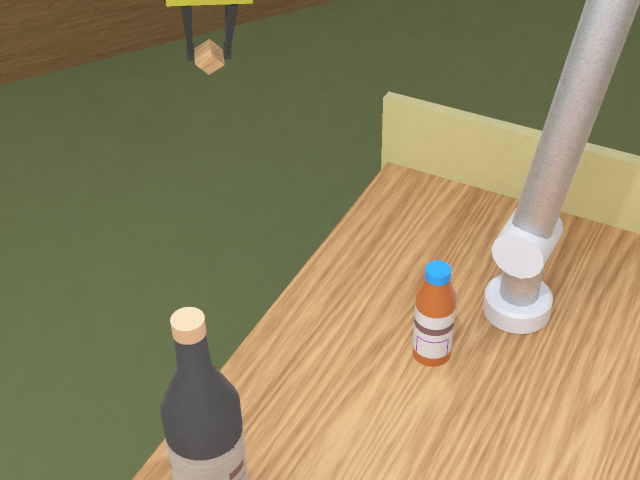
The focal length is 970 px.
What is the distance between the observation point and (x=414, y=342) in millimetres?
1196

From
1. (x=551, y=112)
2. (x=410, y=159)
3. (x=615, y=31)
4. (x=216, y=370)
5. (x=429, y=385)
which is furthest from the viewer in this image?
(x=410, y=159)

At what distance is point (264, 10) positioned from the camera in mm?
3566

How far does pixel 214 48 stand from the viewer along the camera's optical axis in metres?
1.271

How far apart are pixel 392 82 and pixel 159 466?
7.572 feet

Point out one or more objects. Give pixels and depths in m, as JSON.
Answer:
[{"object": "cube", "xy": [209, 57], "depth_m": 1.261}]

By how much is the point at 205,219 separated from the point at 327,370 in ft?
5.039

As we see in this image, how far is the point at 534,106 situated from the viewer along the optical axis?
309.3cm

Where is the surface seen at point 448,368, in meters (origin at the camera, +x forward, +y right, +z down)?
(1.197, 0.159, 0.159)

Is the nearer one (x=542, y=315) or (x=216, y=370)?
(x=216, y=370)

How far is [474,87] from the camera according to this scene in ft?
10.459

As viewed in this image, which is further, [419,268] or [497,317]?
[419,268]

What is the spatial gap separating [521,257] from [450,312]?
111 millimetres

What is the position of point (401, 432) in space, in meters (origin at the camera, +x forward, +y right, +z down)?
(1.122, 0.095, 0.224)

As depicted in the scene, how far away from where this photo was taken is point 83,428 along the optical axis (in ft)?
6.984

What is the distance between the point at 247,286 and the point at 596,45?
1.604 metres

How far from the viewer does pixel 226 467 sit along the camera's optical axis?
932mm

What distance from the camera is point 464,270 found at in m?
1.334
